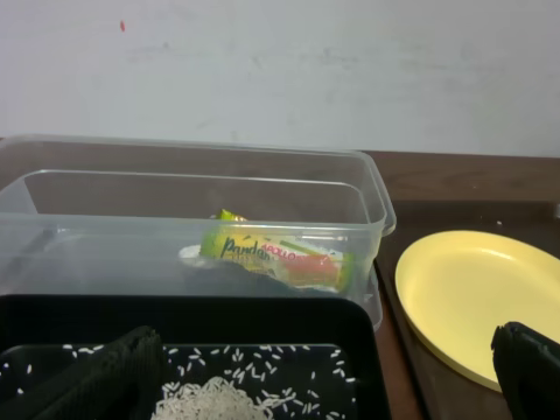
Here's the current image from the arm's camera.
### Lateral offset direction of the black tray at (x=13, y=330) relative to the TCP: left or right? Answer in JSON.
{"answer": "left"}

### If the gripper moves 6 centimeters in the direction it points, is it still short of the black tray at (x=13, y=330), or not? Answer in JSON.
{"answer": true}

